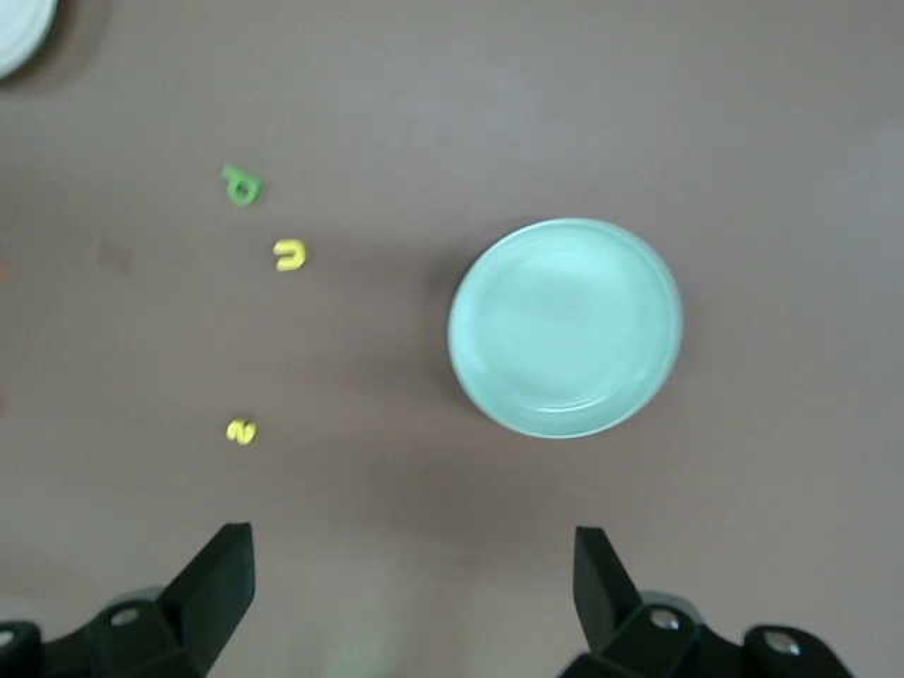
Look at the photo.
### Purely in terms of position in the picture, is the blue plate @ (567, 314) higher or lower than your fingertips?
The blue plate @ (567, 314) is higher in the picture.

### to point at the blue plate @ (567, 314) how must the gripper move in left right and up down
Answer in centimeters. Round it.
11 centimetres right and 5 centimetres up.

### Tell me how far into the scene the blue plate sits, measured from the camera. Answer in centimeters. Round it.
Looks like 49 centimetres.

